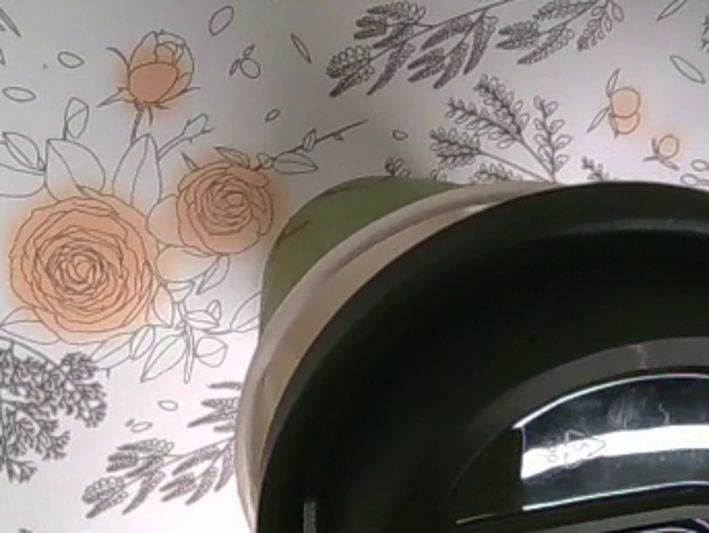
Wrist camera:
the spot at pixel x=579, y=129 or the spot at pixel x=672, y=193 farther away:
The spot at pixel x=579, y=129.
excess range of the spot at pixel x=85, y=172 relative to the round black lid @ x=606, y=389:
13 cm.
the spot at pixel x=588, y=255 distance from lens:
9 cm.
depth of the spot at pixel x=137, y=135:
22 cm.
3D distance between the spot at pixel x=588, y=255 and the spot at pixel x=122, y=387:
17 cm.
